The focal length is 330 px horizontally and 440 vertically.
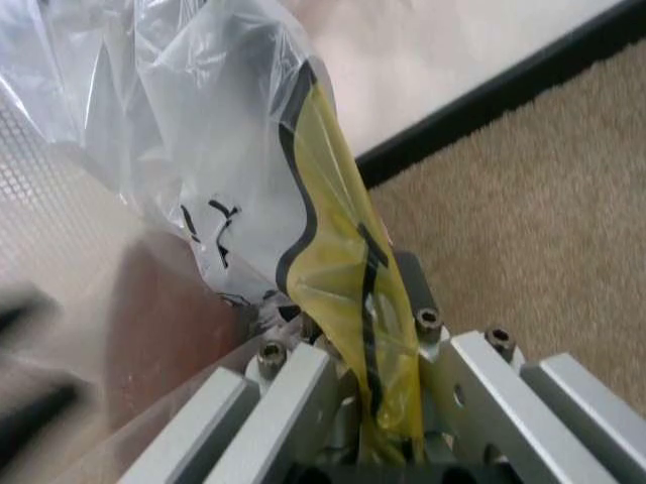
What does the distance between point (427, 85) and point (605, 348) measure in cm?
26.8

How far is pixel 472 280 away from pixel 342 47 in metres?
0.24

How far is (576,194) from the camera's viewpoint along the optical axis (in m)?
0.35

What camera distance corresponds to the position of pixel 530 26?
1.140 ft

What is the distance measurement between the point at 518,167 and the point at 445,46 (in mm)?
139

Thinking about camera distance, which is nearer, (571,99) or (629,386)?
(629,386)

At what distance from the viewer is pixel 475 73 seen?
0.38 meters

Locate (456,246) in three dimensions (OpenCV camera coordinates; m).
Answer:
(0.167, 0.002, 0.397)

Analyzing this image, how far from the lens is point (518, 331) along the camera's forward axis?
33.6 centimetres

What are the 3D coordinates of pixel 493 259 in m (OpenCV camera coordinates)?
(0.198, 0.013, 0.371)

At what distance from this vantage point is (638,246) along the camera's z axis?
11.97 inches

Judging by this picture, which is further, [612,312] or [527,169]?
[527,169]

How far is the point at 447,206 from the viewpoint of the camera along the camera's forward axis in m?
0.42

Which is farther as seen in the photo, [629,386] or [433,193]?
[433,193]

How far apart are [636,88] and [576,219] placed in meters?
0.13

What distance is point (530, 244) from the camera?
355 mm

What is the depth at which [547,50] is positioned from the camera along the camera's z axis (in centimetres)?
36.3

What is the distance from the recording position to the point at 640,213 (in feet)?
1.02

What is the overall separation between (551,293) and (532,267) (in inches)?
1.06

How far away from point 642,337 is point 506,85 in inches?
9.30

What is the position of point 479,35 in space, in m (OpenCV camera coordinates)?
(0.175, -0.171, 0.353)
